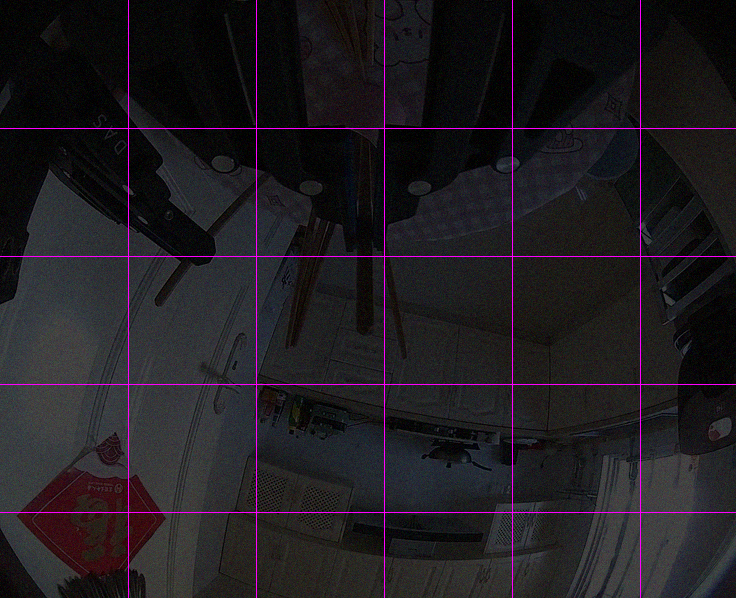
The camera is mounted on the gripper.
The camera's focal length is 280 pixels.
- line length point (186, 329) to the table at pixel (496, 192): 649mm.
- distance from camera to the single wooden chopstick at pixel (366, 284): 116mm.
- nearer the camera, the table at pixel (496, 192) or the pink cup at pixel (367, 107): The pink cup.
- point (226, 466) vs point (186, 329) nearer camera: Point (186, 329).
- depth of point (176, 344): 529mm.
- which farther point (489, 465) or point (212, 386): Point (489, 465).
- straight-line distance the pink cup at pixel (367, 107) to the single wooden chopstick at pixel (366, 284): 167mm.
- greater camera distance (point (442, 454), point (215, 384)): Point (442, 454).
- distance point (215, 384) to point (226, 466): 1060mm.
